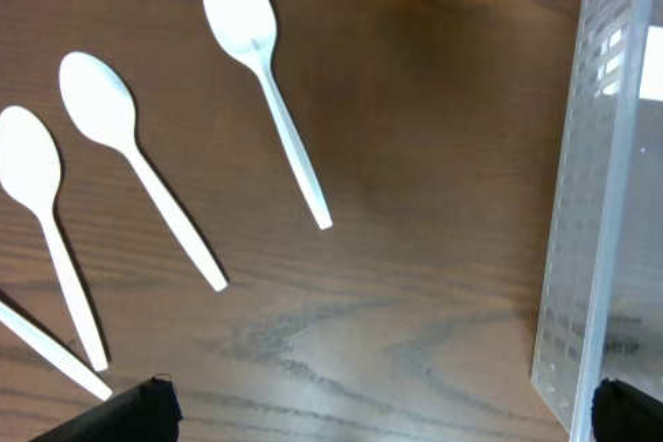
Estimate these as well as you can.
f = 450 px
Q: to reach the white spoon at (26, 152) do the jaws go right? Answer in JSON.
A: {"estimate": false}
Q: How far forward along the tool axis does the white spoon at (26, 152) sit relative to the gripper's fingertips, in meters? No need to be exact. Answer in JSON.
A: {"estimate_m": 0.19}
